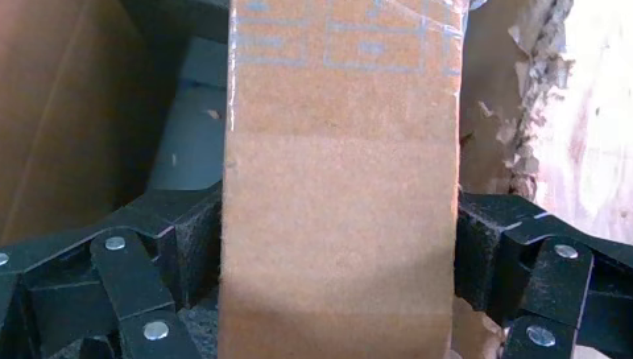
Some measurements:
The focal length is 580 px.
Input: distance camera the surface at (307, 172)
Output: 12 centimetres
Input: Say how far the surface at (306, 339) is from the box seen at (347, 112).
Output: 5 centimetres
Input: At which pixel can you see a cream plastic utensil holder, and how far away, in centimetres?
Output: cream plastic utensil holder not visible
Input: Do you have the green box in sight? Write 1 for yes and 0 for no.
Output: 0
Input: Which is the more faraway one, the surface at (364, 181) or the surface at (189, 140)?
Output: the surface at (189, 140)
